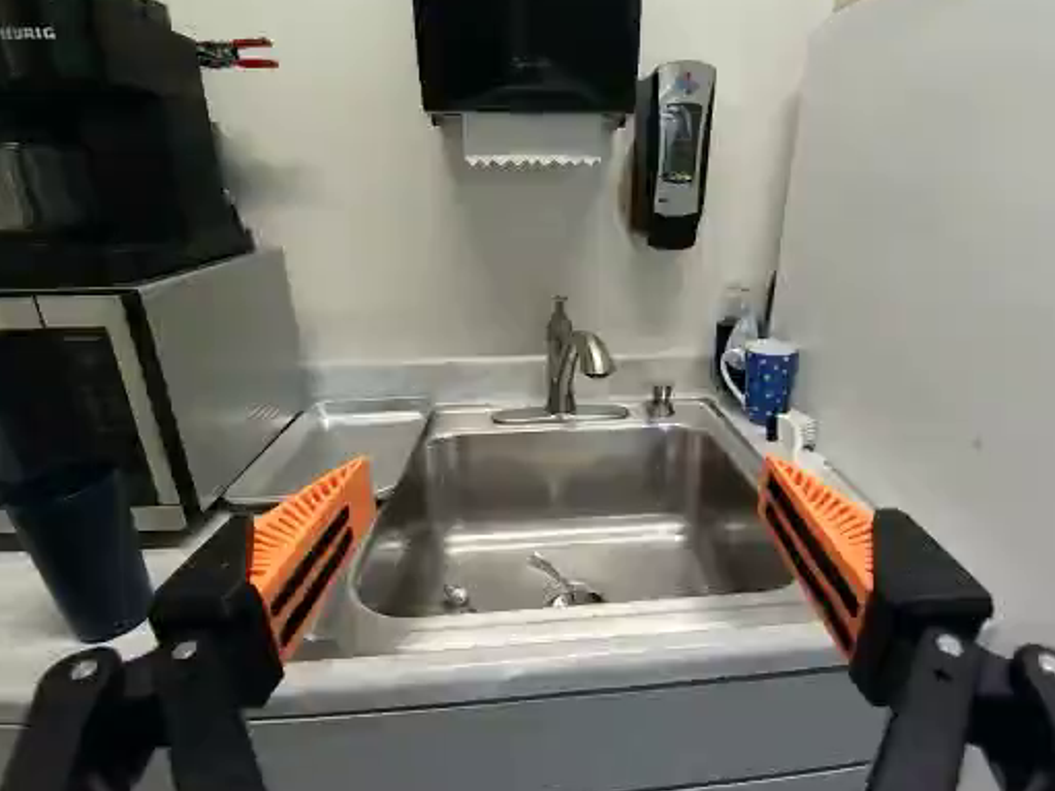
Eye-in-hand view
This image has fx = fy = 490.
Q1. Slicing the image top to bottom at a point between the blue mug and the dark blue cup, would the dark blue cup be in the left or right half?
A1. left

Q2. Moving sideways at a steady speed, the dark blue cup would exit the picture quickest by heading which way, left or right?
A2. left

